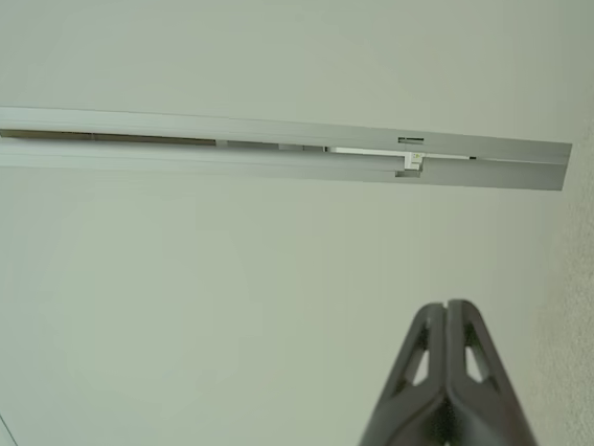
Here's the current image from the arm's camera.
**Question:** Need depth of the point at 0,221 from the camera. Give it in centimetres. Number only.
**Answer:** 91

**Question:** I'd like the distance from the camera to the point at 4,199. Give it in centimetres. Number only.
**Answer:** 89

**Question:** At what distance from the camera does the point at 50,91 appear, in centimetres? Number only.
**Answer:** 78

